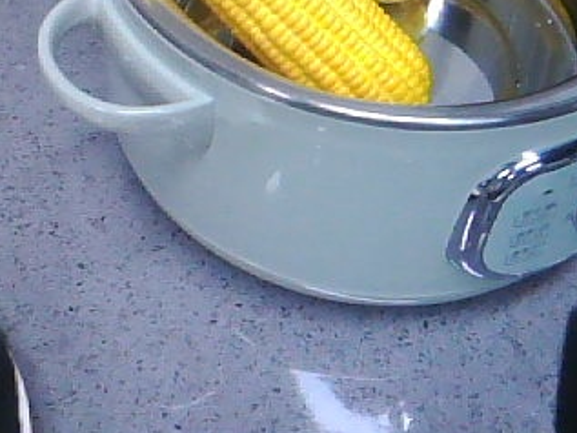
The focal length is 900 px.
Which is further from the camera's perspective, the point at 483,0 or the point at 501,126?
the point at 483,0

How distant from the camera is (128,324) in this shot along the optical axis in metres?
0.39

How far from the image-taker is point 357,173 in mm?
304

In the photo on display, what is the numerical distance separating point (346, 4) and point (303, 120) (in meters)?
0.07

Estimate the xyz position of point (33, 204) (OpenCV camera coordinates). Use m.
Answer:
(-0.119, -0.006, 0.424)

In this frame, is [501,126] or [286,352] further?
[286,352]

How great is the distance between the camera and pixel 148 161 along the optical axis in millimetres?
365

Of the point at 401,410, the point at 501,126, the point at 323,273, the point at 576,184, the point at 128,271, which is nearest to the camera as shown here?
the point at 501,126

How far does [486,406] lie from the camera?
1.243ft

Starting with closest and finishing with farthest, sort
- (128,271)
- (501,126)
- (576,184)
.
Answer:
(501,126)
(576,184)
(128,271)

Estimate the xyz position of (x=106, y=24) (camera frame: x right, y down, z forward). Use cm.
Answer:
(-6.6, -7.0, 32.5)

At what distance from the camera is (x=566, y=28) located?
1.416 ft

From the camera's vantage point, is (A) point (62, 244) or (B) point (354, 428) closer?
(B) point (354, 428)

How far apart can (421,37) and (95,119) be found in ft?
0.69

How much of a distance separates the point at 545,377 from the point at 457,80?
14.8 cm

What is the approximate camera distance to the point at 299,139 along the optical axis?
0.979ft

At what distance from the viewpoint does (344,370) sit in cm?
38.4

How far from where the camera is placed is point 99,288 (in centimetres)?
40.0

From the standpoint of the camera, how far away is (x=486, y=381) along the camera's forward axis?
384 millimetres

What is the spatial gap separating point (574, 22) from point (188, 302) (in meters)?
0.23

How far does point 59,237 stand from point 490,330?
19.7 centimetres

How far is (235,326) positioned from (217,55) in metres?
0.14

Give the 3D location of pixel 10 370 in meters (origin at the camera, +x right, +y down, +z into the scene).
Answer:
(-0.033, 0.018, 0.109)
